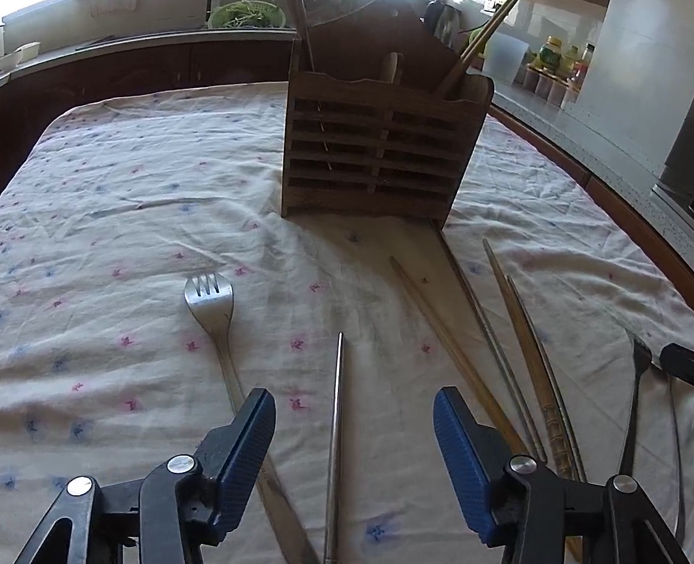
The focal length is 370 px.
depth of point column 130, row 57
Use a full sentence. The range from the camera to point column 130, row 57 is 88.0 cm.
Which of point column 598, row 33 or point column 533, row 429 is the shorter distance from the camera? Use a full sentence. Looking at point column 598, row 33 and point column 533, row 429, the camera sits closer to point column 533, row 429.
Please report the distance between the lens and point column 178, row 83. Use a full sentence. From the viewpoint of this photo, point column 178, row 83 is 101.8 cm away.
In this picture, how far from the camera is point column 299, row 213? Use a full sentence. Point column 299, row 213 lies at roughly 29.1 cm from the camera.
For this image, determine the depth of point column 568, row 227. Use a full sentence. The camera depth at point column 568, row 227 is 37.4 cm.
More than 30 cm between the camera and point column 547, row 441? No
